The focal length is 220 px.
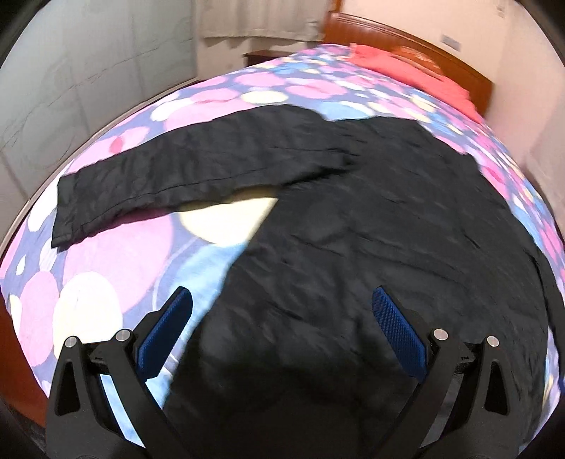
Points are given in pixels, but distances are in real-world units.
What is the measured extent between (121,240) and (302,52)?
4.338 ft

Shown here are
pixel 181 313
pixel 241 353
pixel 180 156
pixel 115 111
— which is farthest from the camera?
pixel 115 111

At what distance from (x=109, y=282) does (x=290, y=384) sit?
177mm

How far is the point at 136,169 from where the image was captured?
0.211 meters

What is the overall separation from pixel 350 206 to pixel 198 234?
5.64 inches

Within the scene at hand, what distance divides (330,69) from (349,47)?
0.840 metres

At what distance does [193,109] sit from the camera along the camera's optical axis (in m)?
0.348

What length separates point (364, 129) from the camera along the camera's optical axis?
309 millimetres

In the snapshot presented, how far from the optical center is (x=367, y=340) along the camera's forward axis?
0.422 ft

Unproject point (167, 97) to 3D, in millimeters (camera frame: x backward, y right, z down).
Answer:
(-387, -269, -302)

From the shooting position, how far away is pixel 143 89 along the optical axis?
4.384 feet

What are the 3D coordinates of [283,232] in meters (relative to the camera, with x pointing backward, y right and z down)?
(-0.170, 0.000, 0.004)

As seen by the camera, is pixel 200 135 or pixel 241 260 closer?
pixel 241 260

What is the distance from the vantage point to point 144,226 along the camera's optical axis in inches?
7.52

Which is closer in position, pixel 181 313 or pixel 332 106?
pixel 181 313

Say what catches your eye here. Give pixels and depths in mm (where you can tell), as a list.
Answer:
- red pillow [405,72]: 877 mm
- dark wooden nightstand [265,57]: 1259 mm
- bedspread [117,254]: 168 mm
- wooden headboard [415,41]

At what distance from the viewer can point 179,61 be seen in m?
1.508

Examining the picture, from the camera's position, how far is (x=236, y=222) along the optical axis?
0.208 meters
